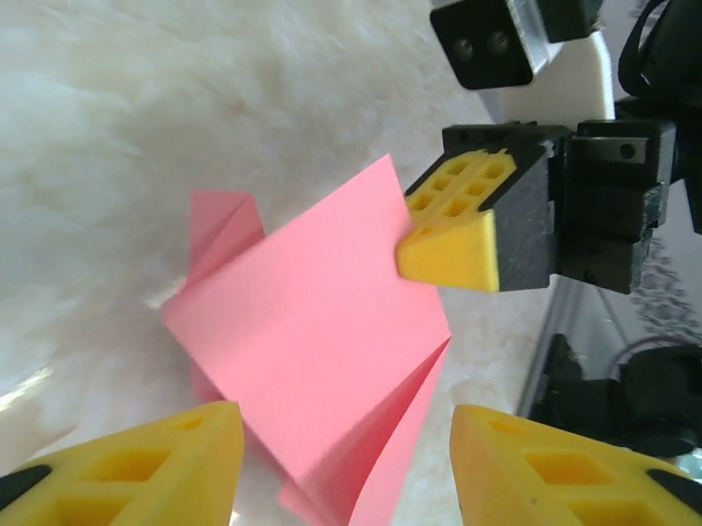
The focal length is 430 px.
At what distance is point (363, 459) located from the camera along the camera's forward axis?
0.168m

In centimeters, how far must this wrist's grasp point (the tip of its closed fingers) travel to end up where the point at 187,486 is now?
3.9

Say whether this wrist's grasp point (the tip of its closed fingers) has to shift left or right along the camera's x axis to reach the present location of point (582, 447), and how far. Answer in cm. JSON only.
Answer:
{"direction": "right", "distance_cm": 3.8}

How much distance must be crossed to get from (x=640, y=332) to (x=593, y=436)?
1.247ft

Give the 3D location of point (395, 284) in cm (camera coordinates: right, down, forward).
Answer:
(1.9, 0.7, 16.4)

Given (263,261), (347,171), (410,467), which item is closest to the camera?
(263,261)

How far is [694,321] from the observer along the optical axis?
0.633 m

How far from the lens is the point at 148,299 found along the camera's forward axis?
210mm

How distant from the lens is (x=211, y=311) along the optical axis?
0.127 metres

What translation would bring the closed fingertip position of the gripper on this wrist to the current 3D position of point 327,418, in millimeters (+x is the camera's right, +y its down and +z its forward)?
(-7, 21, 63)

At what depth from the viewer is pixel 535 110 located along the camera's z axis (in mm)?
186

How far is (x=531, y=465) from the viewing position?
6.8 centimetres

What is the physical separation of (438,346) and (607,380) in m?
0.328

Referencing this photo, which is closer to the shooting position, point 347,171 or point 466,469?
point 466,469

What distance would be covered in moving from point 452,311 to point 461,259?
24.4cm

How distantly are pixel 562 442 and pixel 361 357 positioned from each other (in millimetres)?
94

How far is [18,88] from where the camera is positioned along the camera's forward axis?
0.636 feet

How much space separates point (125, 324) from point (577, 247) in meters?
0.203

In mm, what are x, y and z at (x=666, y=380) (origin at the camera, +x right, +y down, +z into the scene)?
(278, 98, 368)

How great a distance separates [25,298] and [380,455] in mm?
159

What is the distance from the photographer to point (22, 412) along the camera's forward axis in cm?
16.6

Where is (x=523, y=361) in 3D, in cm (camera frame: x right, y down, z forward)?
(19.1, 10.0, 45.7)

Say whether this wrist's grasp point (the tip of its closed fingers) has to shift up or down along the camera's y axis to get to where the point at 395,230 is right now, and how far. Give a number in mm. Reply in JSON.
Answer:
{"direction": "up", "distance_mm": 47}

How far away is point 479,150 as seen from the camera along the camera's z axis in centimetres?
17.9

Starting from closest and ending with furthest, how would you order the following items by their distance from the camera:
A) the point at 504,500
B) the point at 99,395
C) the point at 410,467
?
the point at 504,500 < the point at 99,395 < the point at 410,467

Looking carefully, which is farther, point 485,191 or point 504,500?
point 485,191

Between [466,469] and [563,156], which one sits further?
[563,156]
